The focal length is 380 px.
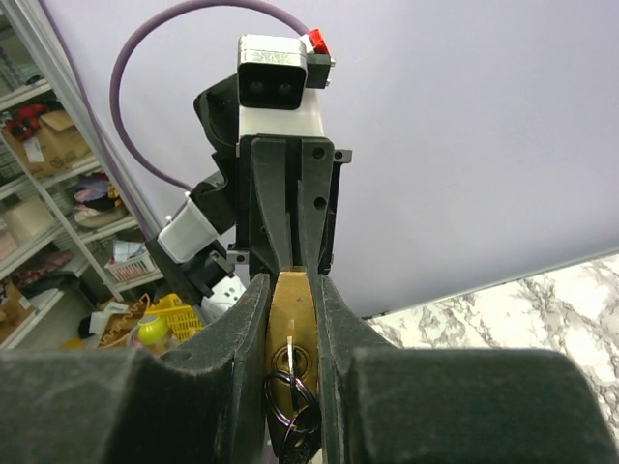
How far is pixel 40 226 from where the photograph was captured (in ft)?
7.347

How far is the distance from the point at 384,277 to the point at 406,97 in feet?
1.267

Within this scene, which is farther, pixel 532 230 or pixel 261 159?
pixel 532 230

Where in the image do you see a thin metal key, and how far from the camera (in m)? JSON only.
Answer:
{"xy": [288, 359], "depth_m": 0.106}

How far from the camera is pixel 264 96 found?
0.247 meters

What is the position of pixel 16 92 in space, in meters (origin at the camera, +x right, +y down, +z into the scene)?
(-1.354, -0.650, 1.722)

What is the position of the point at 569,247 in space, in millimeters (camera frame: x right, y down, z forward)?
(561, 30, 819)

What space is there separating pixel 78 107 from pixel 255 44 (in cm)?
51.2

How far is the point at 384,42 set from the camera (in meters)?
0.611

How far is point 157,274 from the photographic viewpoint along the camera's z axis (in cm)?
236.1

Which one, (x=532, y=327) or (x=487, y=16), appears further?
(x=532, y=327)

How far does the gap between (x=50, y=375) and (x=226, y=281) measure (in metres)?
0.578

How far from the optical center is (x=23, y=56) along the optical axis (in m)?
1.958

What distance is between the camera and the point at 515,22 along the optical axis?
61.5 centimetres

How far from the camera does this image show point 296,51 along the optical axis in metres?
0.229

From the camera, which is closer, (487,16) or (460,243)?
(487,16)

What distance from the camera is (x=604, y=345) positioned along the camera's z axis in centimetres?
60.1

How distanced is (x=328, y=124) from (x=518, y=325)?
1.663 feet
